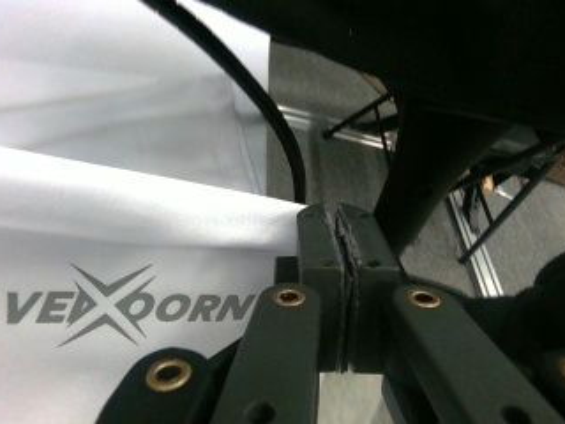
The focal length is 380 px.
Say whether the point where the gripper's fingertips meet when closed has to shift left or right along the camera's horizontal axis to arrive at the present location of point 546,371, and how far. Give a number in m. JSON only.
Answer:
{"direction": "right", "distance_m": 0.024}

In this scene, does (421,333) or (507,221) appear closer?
(421,333)

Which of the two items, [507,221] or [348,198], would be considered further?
[507,221]

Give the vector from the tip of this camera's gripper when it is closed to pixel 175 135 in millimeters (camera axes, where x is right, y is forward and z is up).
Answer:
(-75, 106, 50)

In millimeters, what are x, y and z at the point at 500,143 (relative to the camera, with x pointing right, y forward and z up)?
(487, 830, 152)

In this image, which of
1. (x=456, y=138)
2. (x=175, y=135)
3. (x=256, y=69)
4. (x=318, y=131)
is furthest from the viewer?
(x=318, y=131)

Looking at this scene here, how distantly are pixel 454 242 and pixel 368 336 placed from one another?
1241 millimetres

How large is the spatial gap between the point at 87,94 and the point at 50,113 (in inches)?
0.95

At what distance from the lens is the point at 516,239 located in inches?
50.81

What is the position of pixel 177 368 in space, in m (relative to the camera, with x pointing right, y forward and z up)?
(-0.016, 0.058, -0.023)

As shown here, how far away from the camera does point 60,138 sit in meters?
0.195

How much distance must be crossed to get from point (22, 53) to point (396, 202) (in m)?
0.336

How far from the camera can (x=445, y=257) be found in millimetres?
1154

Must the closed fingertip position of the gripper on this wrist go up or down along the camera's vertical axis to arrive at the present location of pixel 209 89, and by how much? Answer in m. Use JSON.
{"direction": "up", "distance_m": 0.086}

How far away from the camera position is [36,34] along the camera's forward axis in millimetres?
232

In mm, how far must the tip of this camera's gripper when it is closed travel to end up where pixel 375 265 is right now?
29

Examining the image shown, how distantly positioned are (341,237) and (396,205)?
32.5 centimetres

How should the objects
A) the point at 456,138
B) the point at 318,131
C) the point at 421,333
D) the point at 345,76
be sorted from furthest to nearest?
the point at 345,76, the point at 318,131, the point at 456,138, the point at 421,333

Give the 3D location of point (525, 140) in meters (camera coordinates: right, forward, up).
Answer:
(0.555, 0.846, 0.163)

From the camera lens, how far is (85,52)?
0.236 metres

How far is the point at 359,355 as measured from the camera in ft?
0.269

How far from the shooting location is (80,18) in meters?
0.253

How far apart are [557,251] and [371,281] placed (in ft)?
5.166

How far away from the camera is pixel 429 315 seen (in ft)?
0.214

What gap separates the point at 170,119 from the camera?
22.4cm

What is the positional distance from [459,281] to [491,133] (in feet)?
2.993

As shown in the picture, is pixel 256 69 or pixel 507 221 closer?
pixel 256 69
